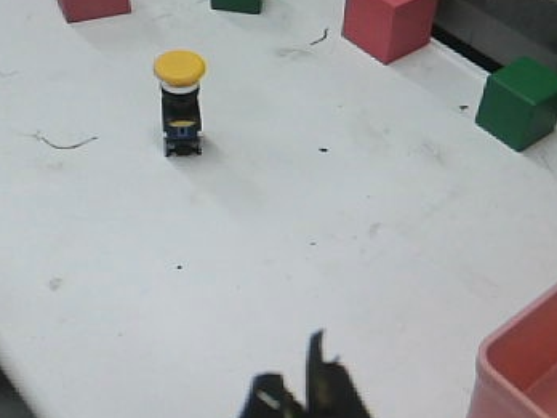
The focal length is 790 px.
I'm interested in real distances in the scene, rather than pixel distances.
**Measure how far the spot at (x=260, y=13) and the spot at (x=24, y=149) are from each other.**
27.6 centimetres

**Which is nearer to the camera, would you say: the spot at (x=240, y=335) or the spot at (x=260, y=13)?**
The spot at (x=240, y=335)

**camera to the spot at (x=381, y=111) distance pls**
66.9 centimetres

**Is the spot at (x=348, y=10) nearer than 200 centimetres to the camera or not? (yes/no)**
Yes

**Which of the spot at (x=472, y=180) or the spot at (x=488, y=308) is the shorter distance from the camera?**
The spot at (x=488, y=308)

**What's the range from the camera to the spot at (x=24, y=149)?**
60.8 centimetres

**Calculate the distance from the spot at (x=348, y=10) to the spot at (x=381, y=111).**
11.6 centimetres

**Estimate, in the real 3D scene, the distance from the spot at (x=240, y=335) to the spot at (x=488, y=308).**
16.7 centimetres

